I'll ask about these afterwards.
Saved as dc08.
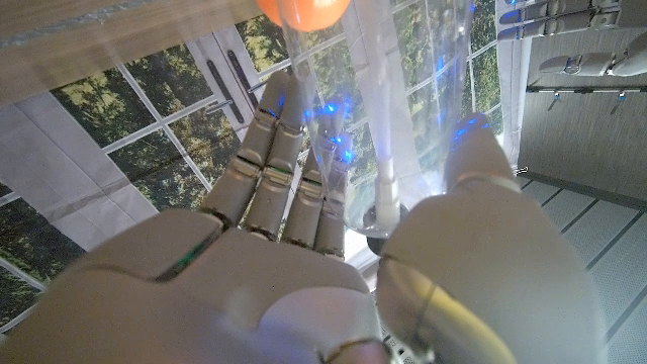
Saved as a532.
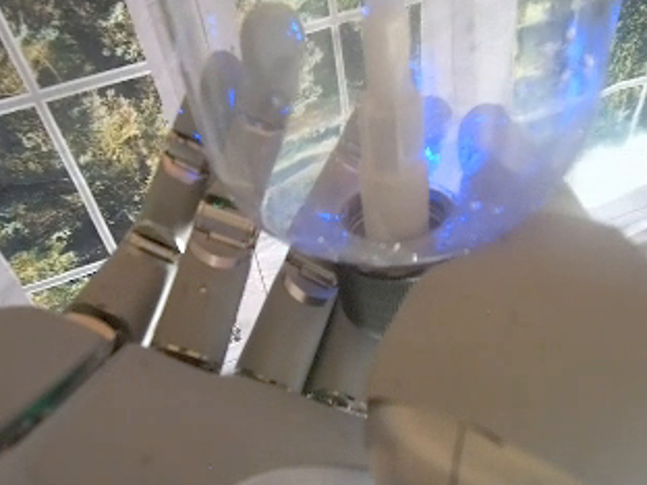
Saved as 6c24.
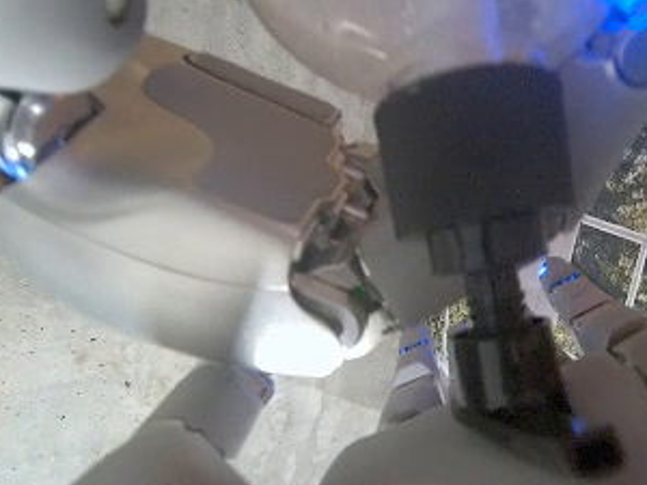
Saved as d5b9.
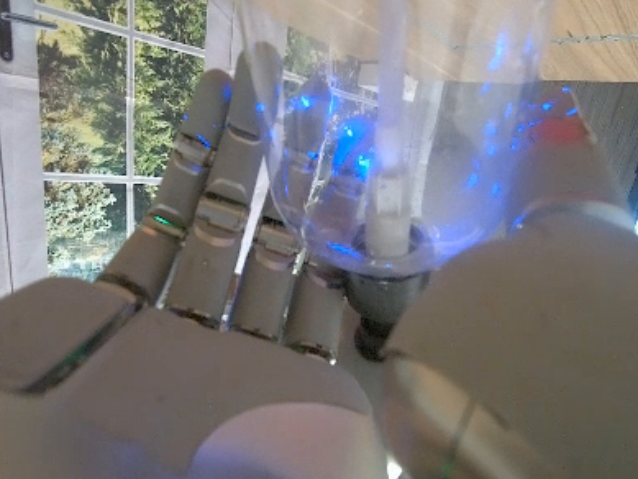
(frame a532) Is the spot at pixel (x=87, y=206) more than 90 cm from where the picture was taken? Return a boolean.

False

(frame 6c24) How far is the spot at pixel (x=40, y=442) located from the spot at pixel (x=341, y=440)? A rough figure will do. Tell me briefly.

Just about 56 cm.

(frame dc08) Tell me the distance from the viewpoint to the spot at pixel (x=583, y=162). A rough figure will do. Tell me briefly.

Looks like 159 cm.

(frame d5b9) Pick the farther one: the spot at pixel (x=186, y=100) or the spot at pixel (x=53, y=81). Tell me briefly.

I think the spot at pixel (x=186, y=100).

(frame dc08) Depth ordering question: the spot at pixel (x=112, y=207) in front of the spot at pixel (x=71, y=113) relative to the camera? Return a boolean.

False

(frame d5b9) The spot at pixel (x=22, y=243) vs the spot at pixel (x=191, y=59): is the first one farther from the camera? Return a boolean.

False

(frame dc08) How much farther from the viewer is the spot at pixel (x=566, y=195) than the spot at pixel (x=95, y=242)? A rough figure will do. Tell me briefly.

The spot at pixel (x=566, y=195) is 120 cm farther back.

